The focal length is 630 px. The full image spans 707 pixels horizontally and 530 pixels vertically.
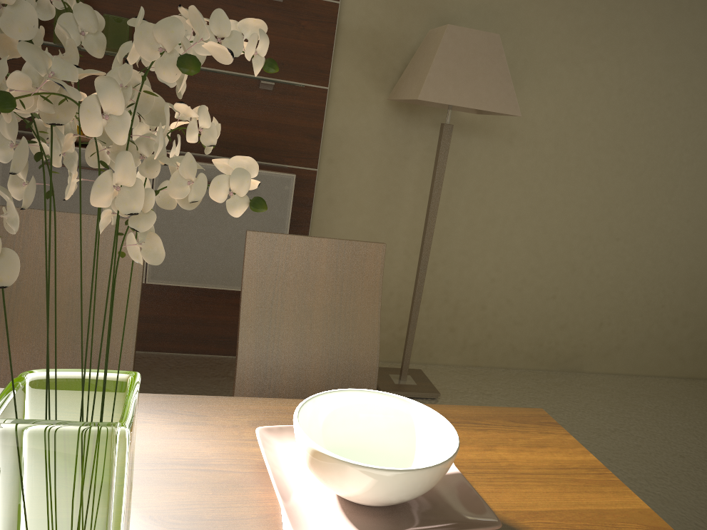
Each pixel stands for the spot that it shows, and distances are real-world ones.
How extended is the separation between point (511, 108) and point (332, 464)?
7.81 feet

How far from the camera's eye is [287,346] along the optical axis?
1527mm

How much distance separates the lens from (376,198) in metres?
3.38

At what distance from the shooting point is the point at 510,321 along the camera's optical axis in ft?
12.3

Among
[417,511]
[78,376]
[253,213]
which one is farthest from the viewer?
[253,213]

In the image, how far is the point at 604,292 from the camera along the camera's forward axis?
3834 millimetres

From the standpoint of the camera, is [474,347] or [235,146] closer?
[235,146]

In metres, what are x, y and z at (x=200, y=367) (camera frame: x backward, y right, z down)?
(-3.19, -0.77, 0.51)

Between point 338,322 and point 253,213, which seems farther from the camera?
point 253,213

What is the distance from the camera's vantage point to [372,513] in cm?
85

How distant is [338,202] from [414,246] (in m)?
0.50

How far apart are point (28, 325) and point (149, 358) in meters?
1.88

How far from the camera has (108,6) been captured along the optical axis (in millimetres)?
2844

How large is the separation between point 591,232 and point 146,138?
3543 mm

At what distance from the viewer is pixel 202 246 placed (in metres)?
2.86

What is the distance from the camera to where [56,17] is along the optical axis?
8.61 feet

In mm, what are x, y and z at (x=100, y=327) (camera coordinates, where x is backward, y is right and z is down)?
(-1416, -565, 139)

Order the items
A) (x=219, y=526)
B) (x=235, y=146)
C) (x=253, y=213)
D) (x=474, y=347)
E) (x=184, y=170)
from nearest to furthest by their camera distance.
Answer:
1. (x=184, y=170)
2. (x=219, y=526)
3. (x=253, y=213)
4. (x=235, y=146)
5. (x=474, y=347)

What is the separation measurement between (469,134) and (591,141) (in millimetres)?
739

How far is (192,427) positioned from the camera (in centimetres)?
102

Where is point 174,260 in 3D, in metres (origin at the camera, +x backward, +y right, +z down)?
(-2.85, -0.80, -0.02)

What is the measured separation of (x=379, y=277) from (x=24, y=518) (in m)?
1.16

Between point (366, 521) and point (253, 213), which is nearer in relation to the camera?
point (366, 521)
